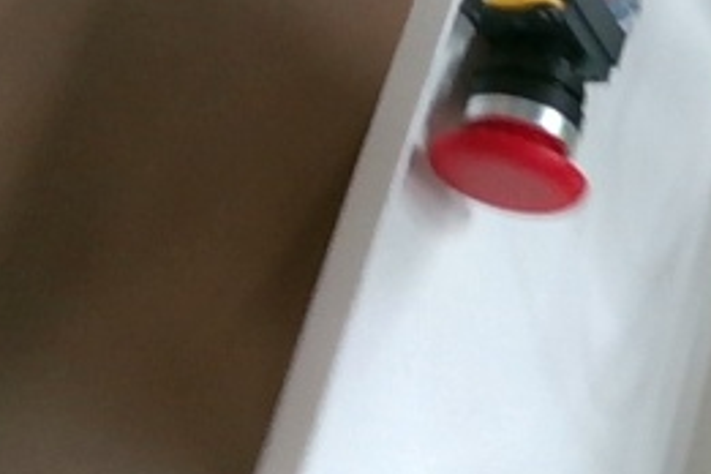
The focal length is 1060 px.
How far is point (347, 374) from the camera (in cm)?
22.6
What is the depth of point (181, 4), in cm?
37.1
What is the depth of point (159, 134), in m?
0.371
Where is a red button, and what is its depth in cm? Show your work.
Position in the image: (505, 164)
Edges: (433, 140), (583, 190)
Size in pixels = √((583 - 433)² + (190 - 140)²) = 158 px
Physical size ≈ 3.6 cm
Distance = focal length × physical size / size in pixels = 1060 × 3.6 / 158 = 24.2 cm
